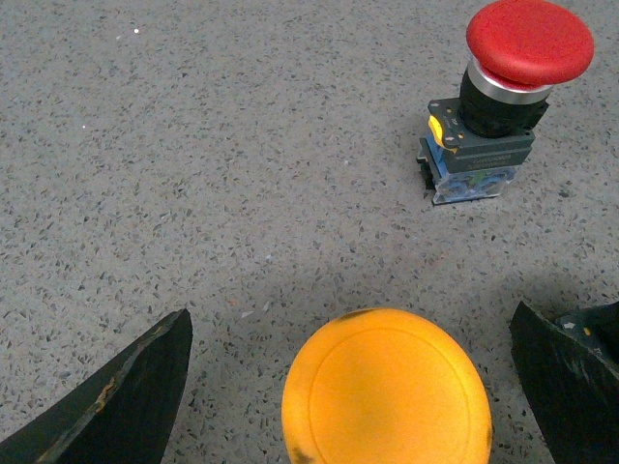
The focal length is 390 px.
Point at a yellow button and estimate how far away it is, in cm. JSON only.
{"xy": [383, 391], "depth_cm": 7.5}
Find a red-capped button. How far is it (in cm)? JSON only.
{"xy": [532, 43], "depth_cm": 11.8}
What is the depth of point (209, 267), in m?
0.162
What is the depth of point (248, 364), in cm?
14.2
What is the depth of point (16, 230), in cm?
17.2
